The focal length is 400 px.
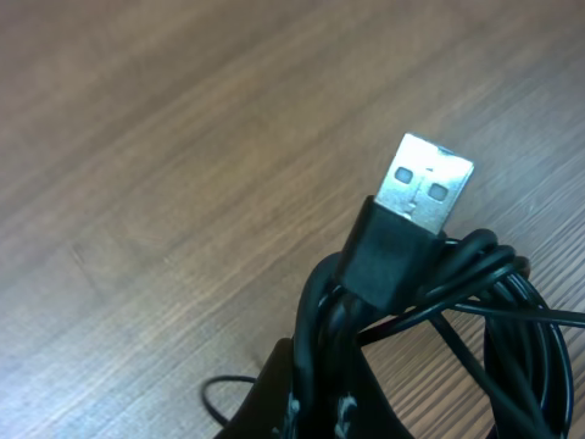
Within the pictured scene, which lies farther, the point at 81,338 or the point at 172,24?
the point at 172,24

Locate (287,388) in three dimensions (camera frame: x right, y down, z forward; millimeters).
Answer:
(-1, 31, 72)

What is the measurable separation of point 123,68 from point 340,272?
305 millimetres

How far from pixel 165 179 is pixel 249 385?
0.528ft

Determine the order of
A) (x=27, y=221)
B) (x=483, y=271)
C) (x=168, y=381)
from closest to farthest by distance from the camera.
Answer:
(x=483, y=271)
(x=168, y=381)
(x=27, y=221)

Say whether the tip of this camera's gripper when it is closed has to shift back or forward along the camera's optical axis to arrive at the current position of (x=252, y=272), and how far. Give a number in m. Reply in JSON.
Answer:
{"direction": "forward", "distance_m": 0.192}

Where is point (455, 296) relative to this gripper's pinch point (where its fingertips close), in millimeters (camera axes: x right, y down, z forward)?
(36, -14, 3)

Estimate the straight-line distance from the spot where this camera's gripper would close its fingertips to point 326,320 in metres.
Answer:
0.010

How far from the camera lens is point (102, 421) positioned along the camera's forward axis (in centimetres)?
26.5

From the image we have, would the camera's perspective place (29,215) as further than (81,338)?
Yes

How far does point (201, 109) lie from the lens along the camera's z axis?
318 mm

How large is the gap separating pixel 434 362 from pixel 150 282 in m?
0.208

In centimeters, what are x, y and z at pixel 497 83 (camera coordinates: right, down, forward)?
(17.4, -11.5, 32.3)

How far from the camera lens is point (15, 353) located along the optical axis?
27.6 centimetres

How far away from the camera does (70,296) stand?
284 millimetres

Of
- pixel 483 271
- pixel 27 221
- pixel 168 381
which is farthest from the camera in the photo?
pixel 27 221

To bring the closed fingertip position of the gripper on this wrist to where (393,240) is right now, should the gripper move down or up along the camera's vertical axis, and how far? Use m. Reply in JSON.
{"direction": "up", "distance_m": 0.029}

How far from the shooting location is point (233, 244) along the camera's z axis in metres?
0.292

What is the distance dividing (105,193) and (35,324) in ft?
0.332

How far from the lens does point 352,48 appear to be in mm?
332

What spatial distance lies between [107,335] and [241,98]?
0.660 ft

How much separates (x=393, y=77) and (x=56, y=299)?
12.01 inches

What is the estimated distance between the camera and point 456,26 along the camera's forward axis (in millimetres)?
337

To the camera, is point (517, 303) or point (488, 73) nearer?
point (517, 303)

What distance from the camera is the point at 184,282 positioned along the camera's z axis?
28.6 cm

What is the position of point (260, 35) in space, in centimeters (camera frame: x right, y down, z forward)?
(-2.7, -15.4, 33.4)

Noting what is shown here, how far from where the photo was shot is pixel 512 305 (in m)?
0.100
